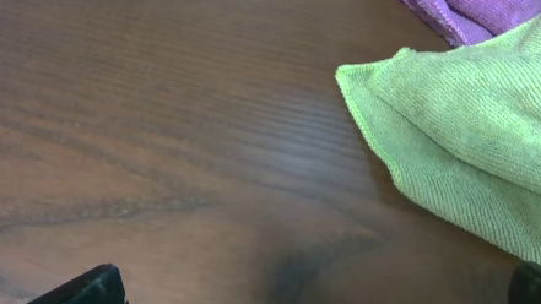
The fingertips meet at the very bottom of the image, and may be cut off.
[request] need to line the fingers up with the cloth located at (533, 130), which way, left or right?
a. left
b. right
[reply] b
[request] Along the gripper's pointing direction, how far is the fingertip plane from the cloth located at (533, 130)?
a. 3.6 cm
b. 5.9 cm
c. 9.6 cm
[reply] c
